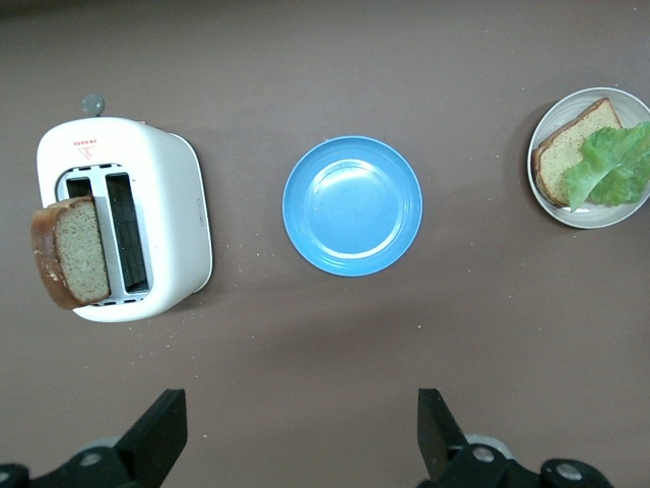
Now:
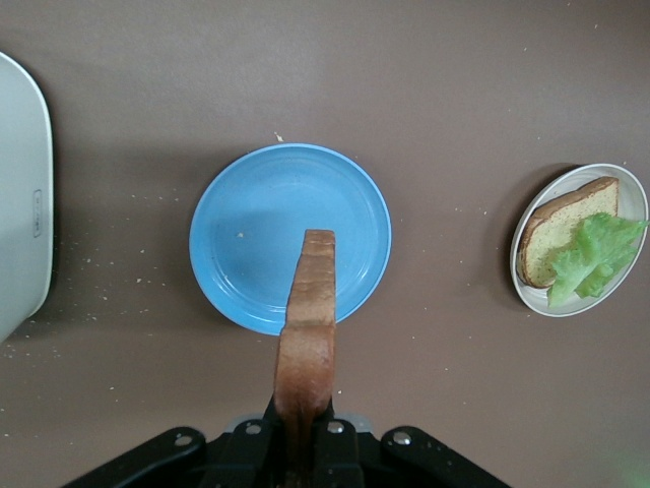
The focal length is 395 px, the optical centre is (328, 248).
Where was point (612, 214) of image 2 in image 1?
[616, 126]
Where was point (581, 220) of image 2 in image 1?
[585, 138]
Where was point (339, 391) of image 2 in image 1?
[419, 326]
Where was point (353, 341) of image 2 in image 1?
[419, 279]
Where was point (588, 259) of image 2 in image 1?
[598, 167]
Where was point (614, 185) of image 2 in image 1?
[606, 103]
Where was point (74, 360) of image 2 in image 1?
[228, 317]
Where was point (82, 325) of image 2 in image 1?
[230, 291]
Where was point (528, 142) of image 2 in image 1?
[514, 94]
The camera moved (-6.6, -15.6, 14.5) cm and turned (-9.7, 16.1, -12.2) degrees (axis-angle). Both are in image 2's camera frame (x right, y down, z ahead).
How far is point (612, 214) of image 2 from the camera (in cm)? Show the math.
Same point in image 1: (616, 126)
Lens distortion: small
With the camera's turn undone = (616, 126) rotated by (9.7, -16.1, 12.2) degrees = (505, 122)
Shift in x = 505 - 612 = -107 px
Pixels from centre = 505 - 328 = 177 px
Depth = (focal length × move right - pixels from centre × move ahead) / shift = (395 × (-6.6) - 177 × 14.5) / (-107) = (-2607 - 2566.5) / (-107) = -5173.5 / (-107) = 48.4 cm
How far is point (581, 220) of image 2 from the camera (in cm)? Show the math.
Same point in image 1: (585, 138)
Lens distortion: small
With the camera's turn undone = (585, 138) rotated by (9.7, -16.1, 12.2) degrees = (479, 125)
Shift in x = 479 - 581 = -102 px
Pixels from centre = 479 - 328 = 151 px
Depth = (focal length × move right - pixels from centre × move ahead) / shift = (395 × (-6.6) - 151 × 14.5) / (-102) = (-2607 - 2189.5) / (-102) = -4796.5 / (-102) = 47.0 cm
